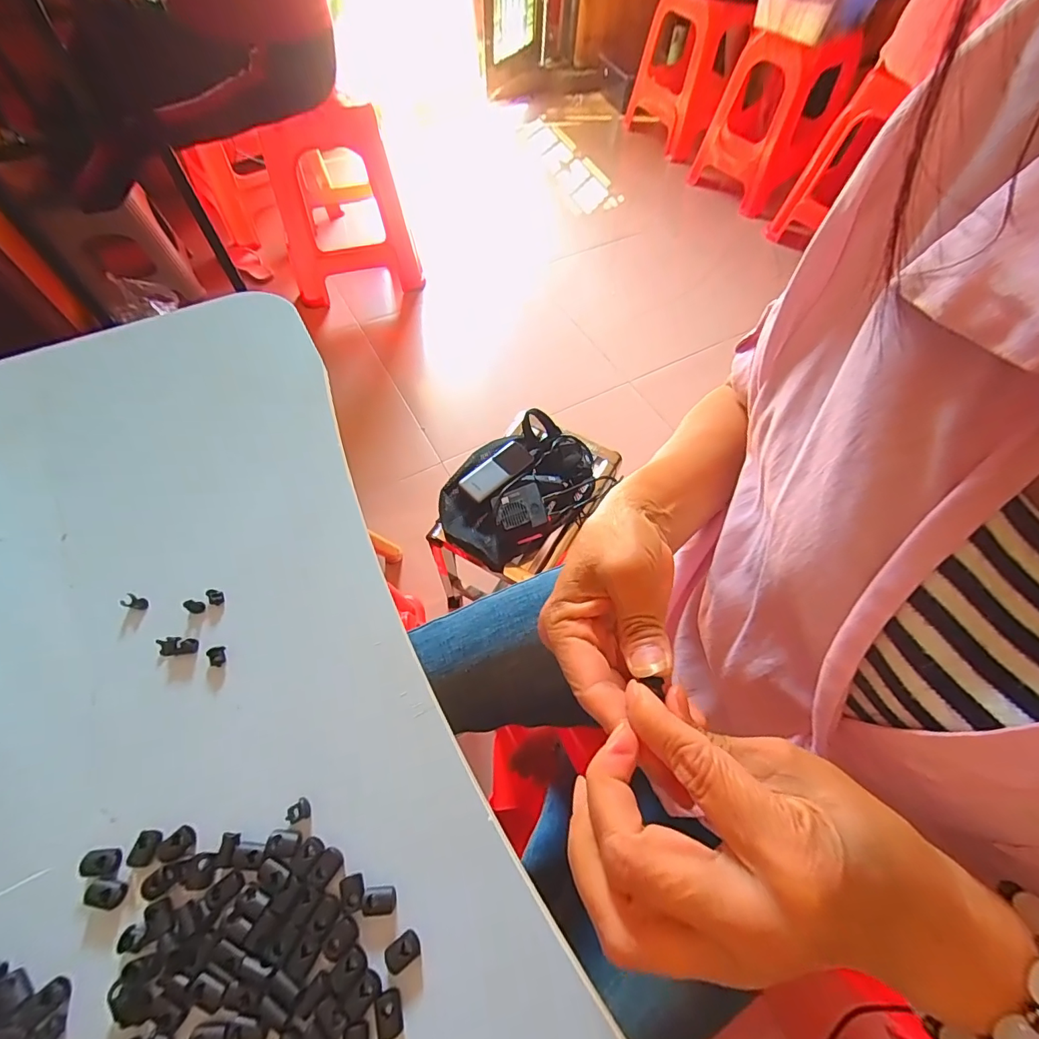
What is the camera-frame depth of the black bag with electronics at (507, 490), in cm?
77.3
